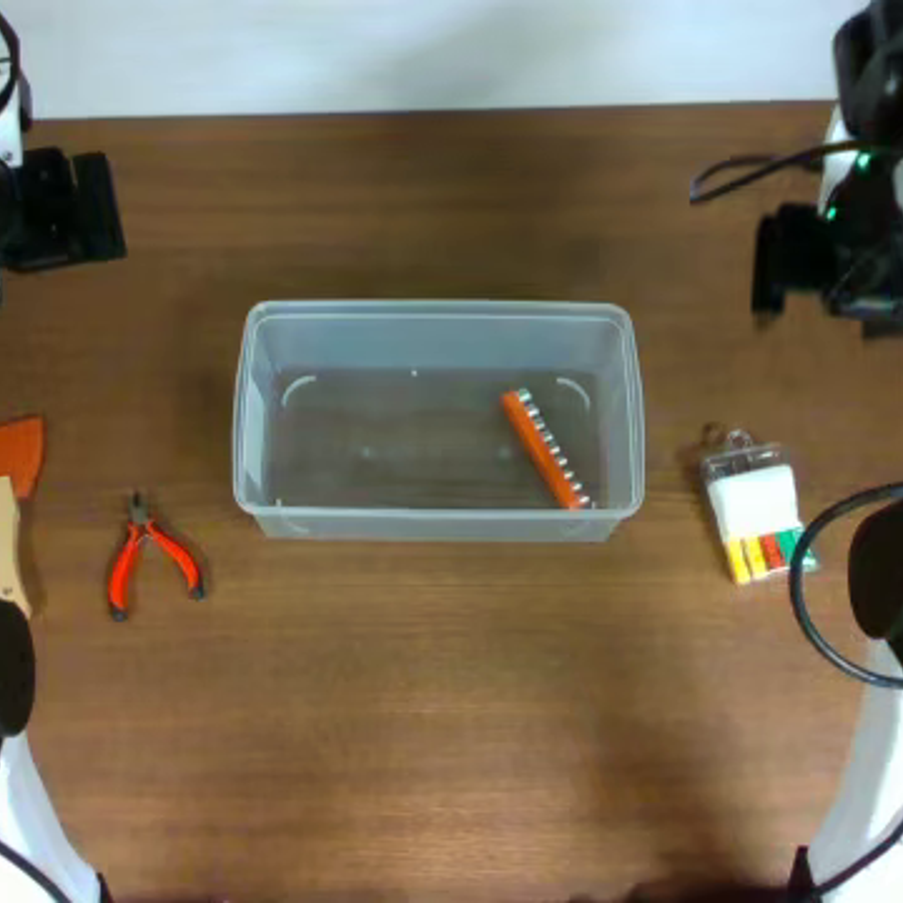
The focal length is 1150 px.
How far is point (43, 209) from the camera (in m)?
0.688
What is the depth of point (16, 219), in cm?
65.7
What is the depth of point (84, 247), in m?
0.695
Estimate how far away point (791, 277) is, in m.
0.729
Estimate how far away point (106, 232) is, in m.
0.708
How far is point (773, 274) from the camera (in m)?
0.735
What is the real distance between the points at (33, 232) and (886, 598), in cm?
51.8
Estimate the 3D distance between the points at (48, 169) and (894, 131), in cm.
47.7
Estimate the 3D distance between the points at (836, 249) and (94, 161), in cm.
46.3
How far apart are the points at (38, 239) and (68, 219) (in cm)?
2.2
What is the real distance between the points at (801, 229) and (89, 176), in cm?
45.6
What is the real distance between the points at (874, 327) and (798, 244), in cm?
10.5
